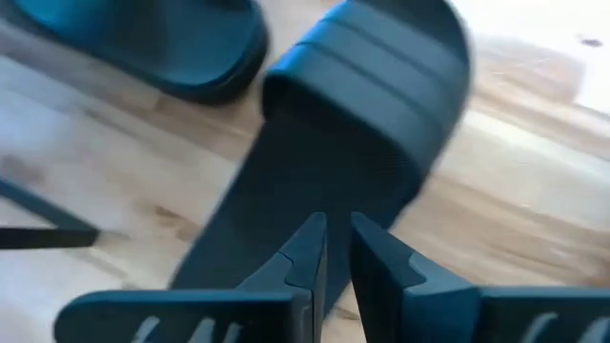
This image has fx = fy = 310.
- Distance of the spot at pixel 465,181 from the lens?
- about 19cm
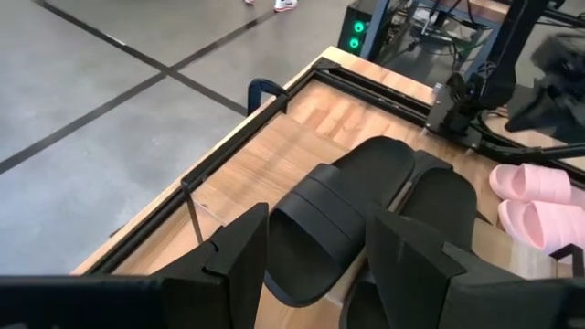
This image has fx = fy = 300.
- Distance of the spot at pixel 295,67 from the lens?
- about 243cm
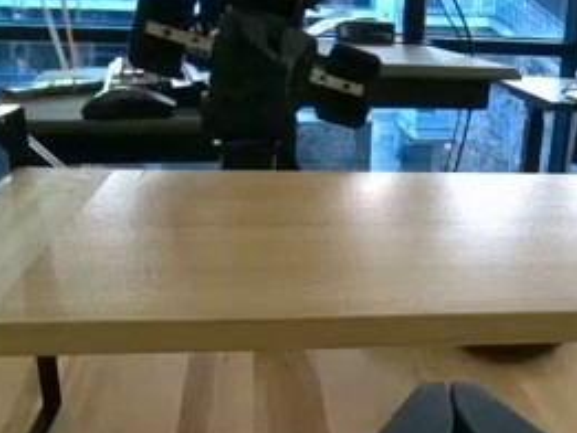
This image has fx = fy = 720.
- Distance of the spot at pixel 312,228 from the lens?
- about 30cm
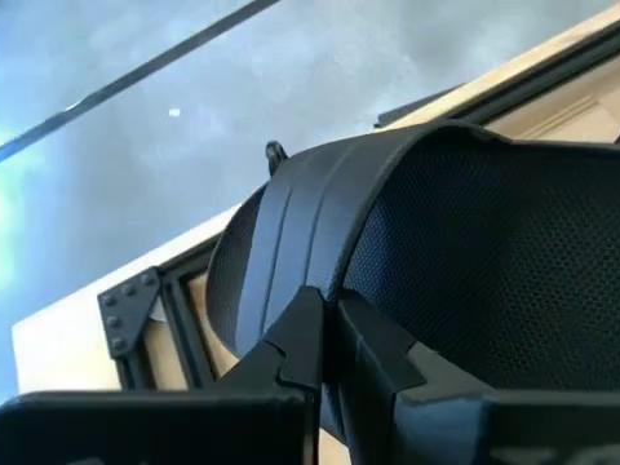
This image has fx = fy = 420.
- Distance of the spot at pixel 227,106 from the lens?
- about 156cm
